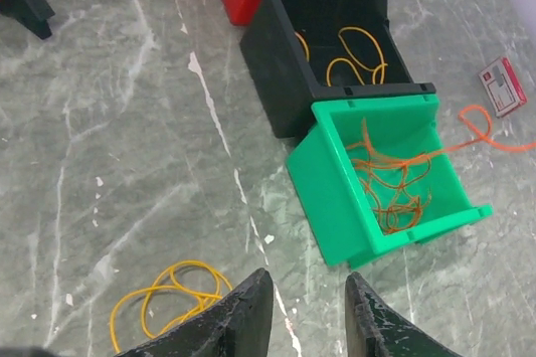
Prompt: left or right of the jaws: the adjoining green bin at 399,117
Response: right

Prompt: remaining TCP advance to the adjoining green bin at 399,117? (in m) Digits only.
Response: 0.238

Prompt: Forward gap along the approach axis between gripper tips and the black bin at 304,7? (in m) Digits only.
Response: 0.313

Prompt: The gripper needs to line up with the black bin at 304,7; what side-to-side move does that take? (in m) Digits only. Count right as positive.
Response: -0.016

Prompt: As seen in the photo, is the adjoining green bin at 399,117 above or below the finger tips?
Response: above

